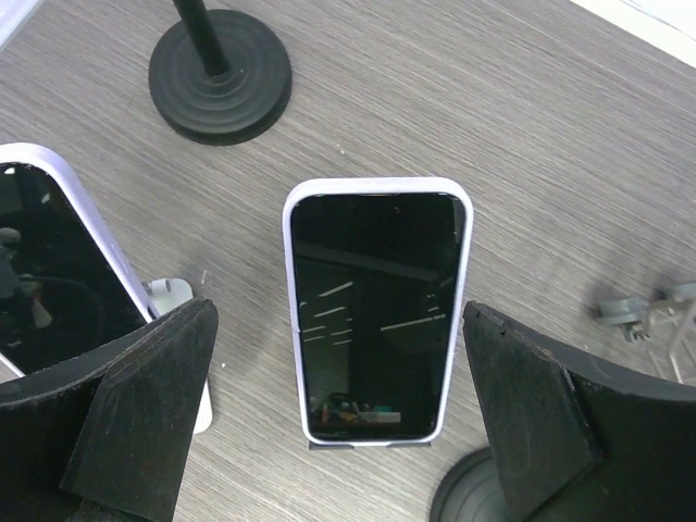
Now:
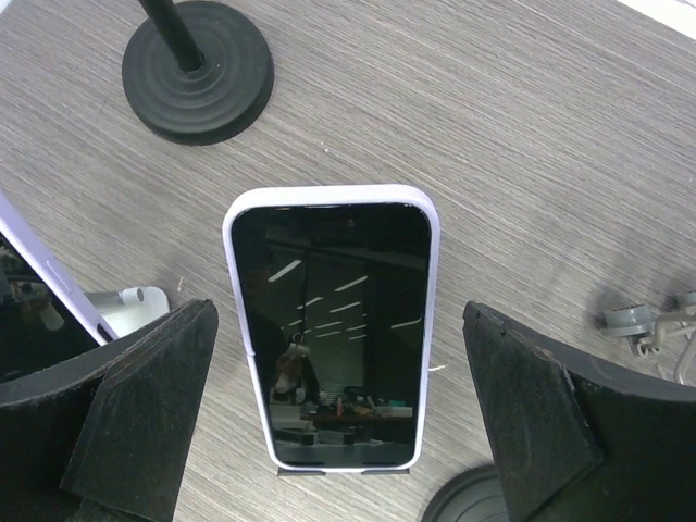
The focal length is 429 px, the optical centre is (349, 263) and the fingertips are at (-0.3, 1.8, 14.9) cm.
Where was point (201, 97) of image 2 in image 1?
[225, 100]
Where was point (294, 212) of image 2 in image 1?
[348, 200]
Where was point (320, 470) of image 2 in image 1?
[349, 444]
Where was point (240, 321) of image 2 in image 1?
[291, 302]
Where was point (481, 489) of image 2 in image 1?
[487, 468]
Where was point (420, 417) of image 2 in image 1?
[444, 391]
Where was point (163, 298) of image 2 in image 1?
[188, 289]
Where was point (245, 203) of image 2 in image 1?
[305, 191]
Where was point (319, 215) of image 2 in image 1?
[369, 204]
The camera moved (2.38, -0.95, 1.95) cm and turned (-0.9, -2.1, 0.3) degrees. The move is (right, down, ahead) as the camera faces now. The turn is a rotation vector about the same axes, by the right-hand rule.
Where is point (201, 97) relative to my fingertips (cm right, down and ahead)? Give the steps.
Same point in image 1: (225, 100)
Lens distortion: small
Without the rotation = (225, 100) rotated by (0.9, 2.1, -0.3) degrees = (240, 95)
Shift in x = 240 − 201 = 39 px
Pixels from centre = 240 − 349 = -109 px
Depth = (focal length × move right − pixels from centre × move ahead) ÷ shift = (429 × 2.38 − (-109) × 1.95) ÷ 39 = (1021.02 − (-212.55)) ÷ 39 = 1233.57 ÷ 39 = 31.6 cm
Right of the camera = (x − centre x) × depth ÷ focal length = (201 − 349) × 31.6 ÷ 429 = -10.9 cm
Down from the camera = (y − centre y) × depth ÷ focal length = (97 − 263) × 31.6 ÷ 429 = -12.2 cm
From the fingertips = (right, down, depth) − fingertips = (-10.9, -12.2, 31.6) − (-0.3, 1.8, 14.9) = (-10.6, -14.0, 16.7) cm
Between the fingers? no
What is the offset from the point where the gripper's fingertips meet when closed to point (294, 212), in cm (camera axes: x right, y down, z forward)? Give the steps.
Same point in image 1: (348, 200)
Lens distortion: small
Without the rotation = (348, 200) rotated by (0.9, 2.1, -0.3) degrees = (363, 193)
Shift in x = 363 − 294 = 69 px
Pixels from centre = 363 − 349 = 14 px
Depth = (focal length × move right − pixels from centre × move ahead) ÷ shift = (429 × 2.38 − 14 × 1.95) ÷ 69 = (1021.02 − 27.3) ÷ 69 = 993.72 ÷ 69 = 14.4 cm
Right of the camera = (x − centre x) × depth ÷ focal length = (294 − 349) × 14.4 ÷ 429 = -1.8 cm
Down from the camera = (y − centre y) × depth ÷ focal length = (212 − 263) × 14.4 ÷ 429 = -1.7 cm
From the fingertips = (right, down, depth) − fingertips = (-1.8, -1.7, 14.4) − (-0.3, 1.8, 14.9) = (-1.5, -3.5, -0.5) cm
Between the fingers? no
